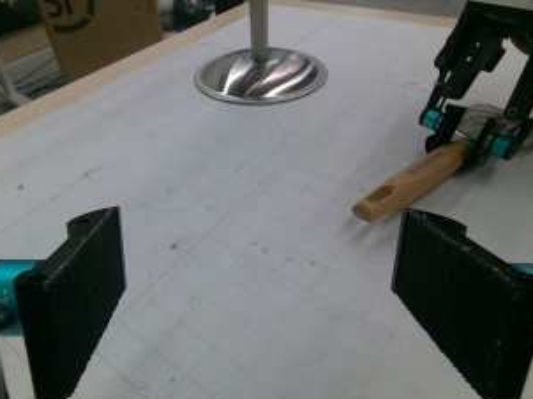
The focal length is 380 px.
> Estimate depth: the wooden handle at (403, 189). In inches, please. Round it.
10 in
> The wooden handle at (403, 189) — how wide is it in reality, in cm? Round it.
2 cm
